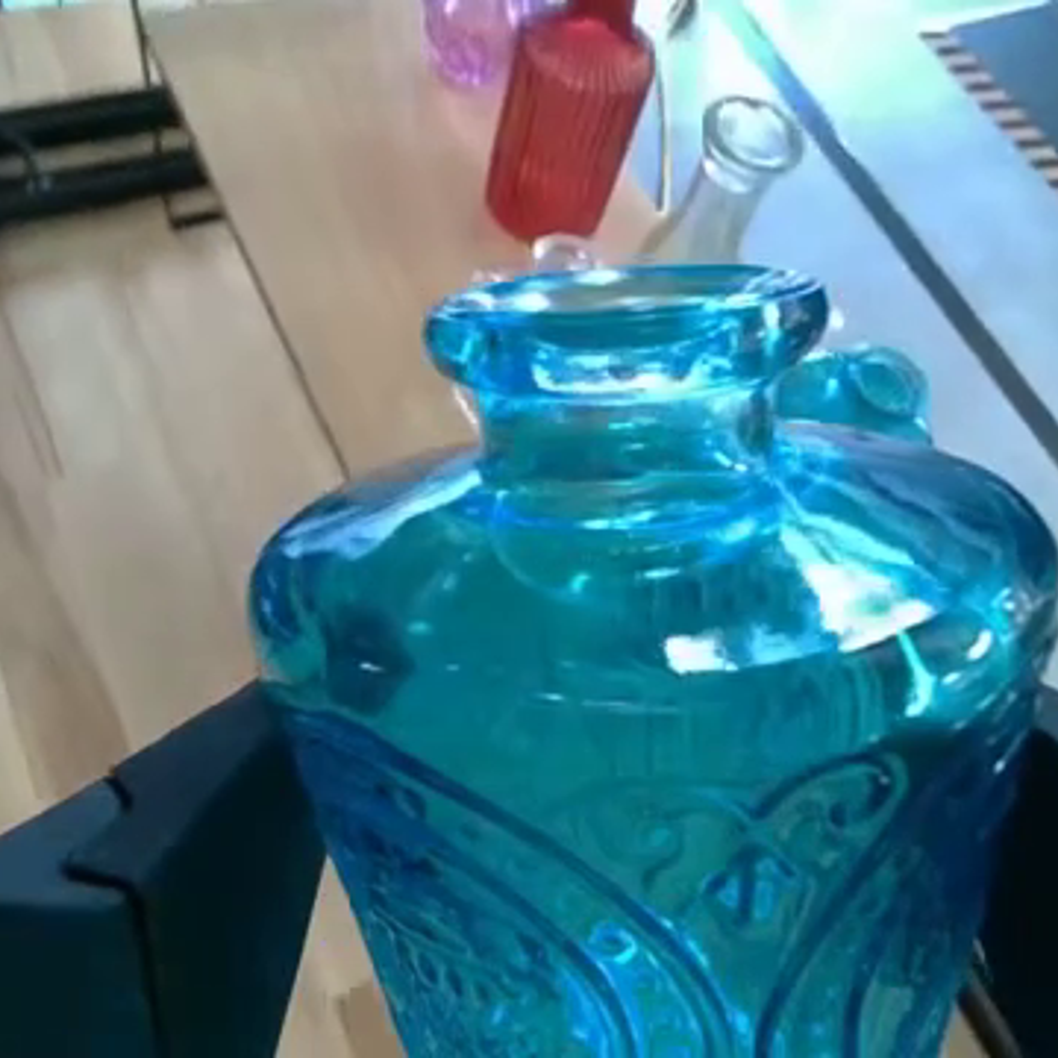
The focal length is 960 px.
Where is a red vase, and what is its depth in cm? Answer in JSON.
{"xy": [583, 48], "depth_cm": 37.3}
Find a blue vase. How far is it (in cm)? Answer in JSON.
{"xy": [662, 630], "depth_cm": 6.5}
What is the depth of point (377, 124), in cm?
46.0
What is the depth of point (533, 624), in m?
0.068
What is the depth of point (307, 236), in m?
0.422
